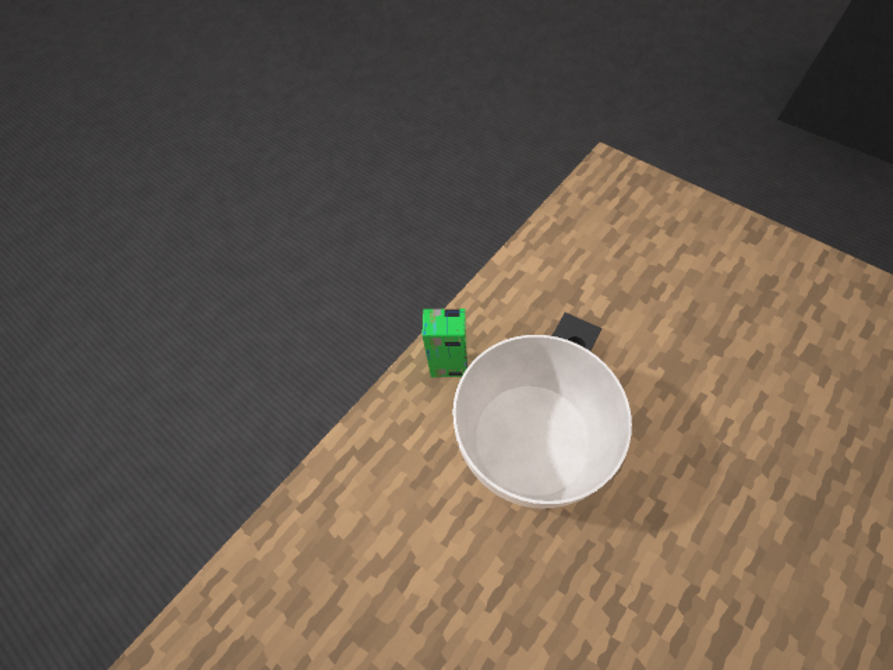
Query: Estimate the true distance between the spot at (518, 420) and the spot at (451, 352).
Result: 4.2 in
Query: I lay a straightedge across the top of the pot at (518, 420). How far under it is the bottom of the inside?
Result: 3.2 in
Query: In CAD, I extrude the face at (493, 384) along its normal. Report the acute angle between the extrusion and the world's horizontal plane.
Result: 23 degrees
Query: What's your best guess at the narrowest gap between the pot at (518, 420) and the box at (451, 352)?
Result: 0.8 in
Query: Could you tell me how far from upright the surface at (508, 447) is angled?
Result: 90 degrees
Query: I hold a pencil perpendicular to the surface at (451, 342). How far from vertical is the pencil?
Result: 89 degrees
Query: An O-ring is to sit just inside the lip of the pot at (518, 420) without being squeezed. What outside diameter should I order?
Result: 6.2 in
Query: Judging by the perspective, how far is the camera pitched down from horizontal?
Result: 61 degrees
